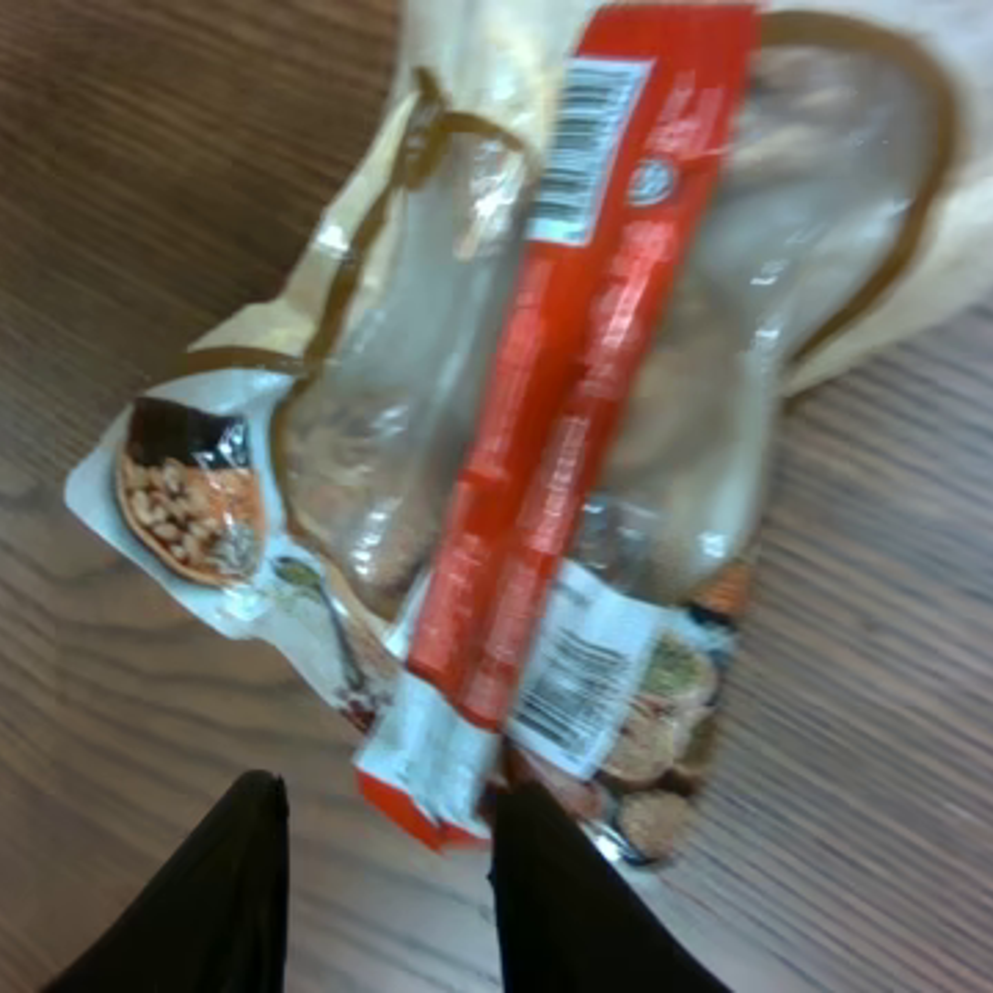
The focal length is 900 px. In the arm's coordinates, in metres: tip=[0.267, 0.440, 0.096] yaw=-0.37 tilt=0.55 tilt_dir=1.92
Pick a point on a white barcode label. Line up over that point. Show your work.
White barcode label: at (602, 92)
Spot straight below the gripper: (554, 674)
Offset right in the image ≈ 0.009 m
Offset up in the image ≈ 0.102 m
Image right, in the arm's axes = (cos(yaw), sin(yaw)) = (cos(-0.37), sin(-0.37)) = (0.932, -0.362)
Image up, in the arm's axes = (-sin(yaw), cos(yaw)) = (0.362, 0.932)
Move = offset right × image right + offset up × image up = 0.009 × (0.932, -0.362) + 0.102 × (0.362, 0.932) = (0.045, 0.092) m
Goal = tip + move = (0.267, 0.440) + (0.045, 0.092) = (0.312, 0.532) m
Distance to move = √(0.045² + 0.092²) = 0.102 m
Lined up before moving (within 0.02 m)? 0.102 ≥ 0.02, so no
